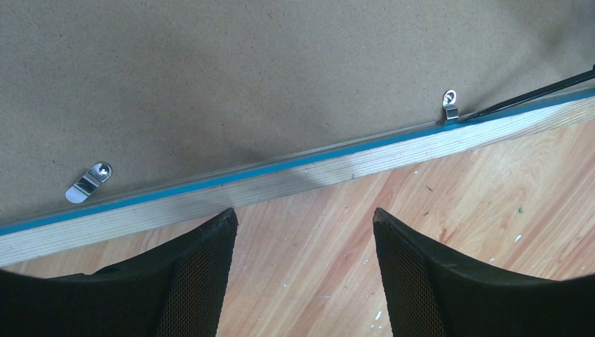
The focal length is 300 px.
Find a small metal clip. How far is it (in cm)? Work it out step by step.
Location: (93, 178)
Opposite edges: (69, 201), (108, 164)
Size in pixels = √((108 - 69)² + (201 - 164)²) = 54 px
Real size ≈ 2.4 cm
Depth = focal length × real size / size in pixels = 300 × 2.4 / 54 = 13.3 cm
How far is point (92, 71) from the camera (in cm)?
11.9
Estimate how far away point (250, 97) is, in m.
0.139
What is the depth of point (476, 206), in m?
0.212
